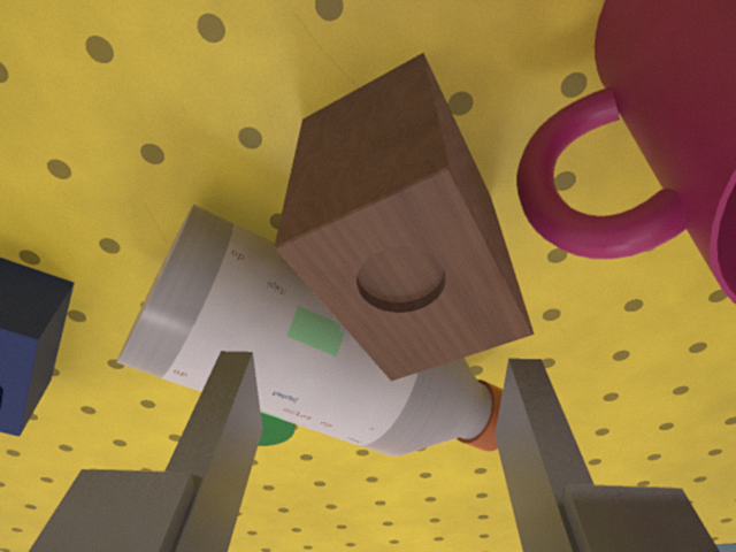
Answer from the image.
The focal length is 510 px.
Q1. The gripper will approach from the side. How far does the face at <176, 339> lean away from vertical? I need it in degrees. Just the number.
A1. 71

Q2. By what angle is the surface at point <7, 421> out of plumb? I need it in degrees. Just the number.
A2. 90

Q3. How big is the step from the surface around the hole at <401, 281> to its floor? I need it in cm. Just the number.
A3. 0.4

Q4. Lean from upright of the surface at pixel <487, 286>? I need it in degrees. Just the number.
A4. 90

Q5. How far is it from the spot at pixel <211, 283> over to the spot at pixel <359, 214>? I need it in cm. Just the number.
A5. 6.8

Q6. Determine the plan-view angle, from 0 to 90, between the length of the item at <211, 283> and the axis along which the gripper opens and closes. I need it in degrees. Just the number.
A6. 33

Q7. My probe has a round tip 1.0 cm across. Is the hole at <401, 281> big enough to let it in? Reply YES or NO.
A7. YES

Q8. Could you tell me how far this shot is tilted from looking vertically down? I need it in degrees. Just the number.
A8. 42

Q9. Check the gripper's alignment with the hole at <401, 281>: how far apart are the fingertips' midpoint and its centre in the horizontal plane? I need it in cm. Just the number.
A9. 1.2

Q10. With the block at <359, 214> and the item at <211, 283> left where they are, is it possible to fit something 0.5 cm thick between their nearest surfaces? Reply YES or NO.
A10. YES

